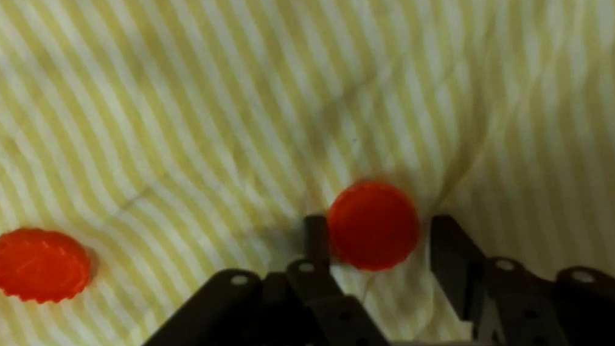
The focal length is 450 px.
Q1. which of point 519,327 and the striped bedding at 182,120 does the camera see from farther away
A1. the striped bedding at 182,120

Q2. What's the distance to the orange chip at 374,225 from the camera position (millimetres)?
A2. ~150 millimetres

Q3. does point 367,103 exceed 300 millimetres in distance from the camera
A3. no

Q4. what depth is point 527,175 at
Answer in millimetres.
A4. ~149 millimetres

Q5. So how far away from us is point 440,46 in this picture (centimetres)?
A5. ~13.7 centimetres

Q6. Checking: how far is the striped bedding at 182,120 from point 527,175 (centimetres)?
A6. ~11.3 centimetres

